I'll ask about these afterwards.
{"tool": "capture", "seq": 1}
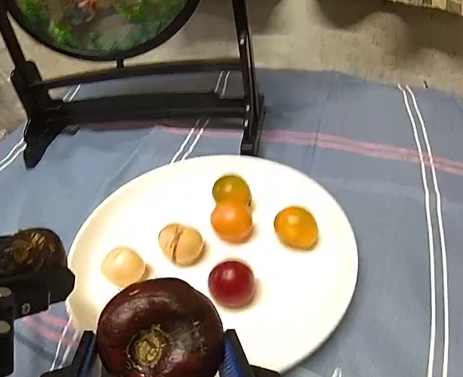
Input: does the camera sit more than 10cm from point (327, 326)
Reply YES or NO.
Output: YES.
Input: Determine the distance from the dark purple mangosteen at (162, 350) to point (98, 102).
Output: Approx. 48.5cm.
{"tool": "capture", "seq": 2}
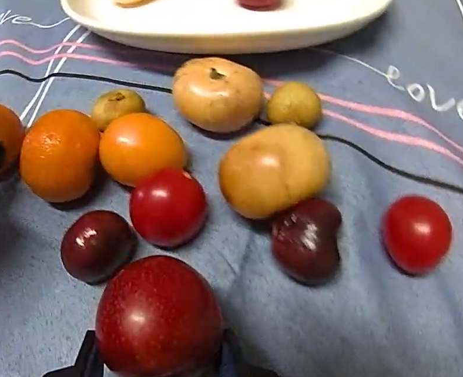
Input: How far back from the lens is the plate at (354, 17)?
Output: Approx. 18.5cm.
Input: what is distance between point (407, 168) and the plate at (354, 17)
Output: Approx. 8.9cm.
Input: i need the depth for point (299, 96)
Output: Approx. 17.3cm.
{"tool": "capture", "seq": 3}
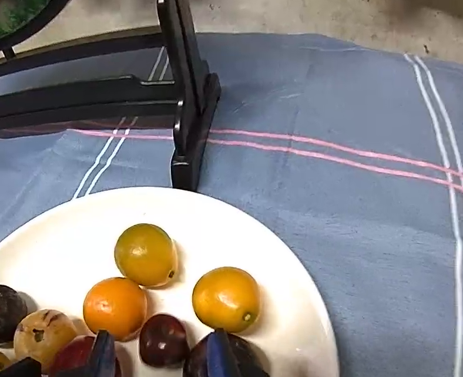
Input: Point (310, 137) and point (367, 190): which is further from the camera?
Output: Point (310, 137).
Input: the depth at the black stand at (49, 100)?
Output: Approx. 33.0cm.
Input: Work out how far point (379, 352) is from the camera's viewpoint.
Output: Approx. 17.9cm.
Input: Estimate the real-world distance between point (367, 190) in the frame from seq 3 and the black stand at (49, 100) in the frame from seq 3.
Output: Approx. 30.6cm.
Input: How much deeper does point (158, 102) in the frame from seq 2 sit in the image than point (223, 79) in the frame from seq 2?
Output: Approx. 2.7cm.
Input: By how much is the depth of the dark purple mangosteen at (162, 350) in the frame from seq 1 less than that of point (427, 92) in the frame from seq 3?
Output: 22.5cm.
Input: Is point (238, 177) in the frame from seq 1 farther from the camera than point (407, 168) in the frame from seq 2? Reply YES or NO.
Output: YES.
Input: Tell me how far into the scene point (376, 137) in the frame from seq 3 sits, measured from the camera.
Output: Approx. 28.9cm.
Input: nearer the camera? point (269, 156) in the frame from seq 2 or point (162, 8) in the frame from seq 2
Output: Point (269, 156) in the frame from seq 2.
